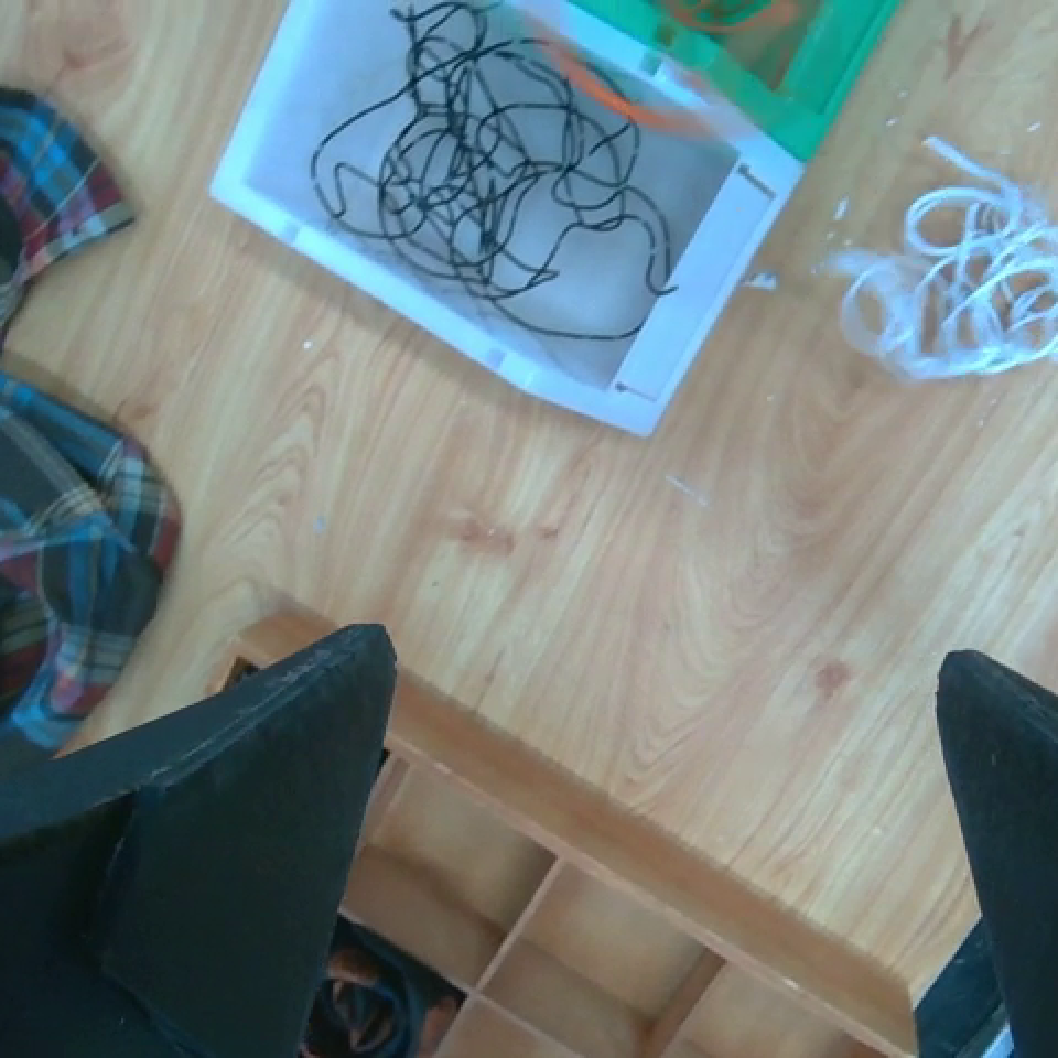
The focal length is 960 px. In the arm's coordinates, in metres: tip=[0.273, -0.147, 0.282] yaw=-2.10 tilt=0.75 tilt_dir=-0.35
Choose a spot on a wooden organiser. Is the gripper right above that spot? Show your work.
Wooden organiser: at (611, 948)
Going straight down, the gripper lands at: (776, 496)
Gap right in the picture ≈ -0.074 m
Gap up in the picture ≈ -0.223 m
Picture right, in the arm's axes = (cos(yaw), sin(yaw)) = (cos(-2.10), sin(-2.10)) = (-0.505, -0.863)
Picture up, in the arm's axes = (-sin(yaw), cos(yaw)) = (0.863, -0.505)
Move = gap right × picture right + gap up × picture up = -0.074 × (-0.505, -0.863) + (-0.223) × (0.863, -0.505) = (-0.155, 0.176) m
Goal = tip + move = (0.273, -0.147) + (-0.155, 0.176) = (0.118, 0.029) m
Length of the move = √((-0.155)² + 0.176²) = 0.235 m
Lined up (within 0.02 m)? 0.235 ≥ 0.02, so no
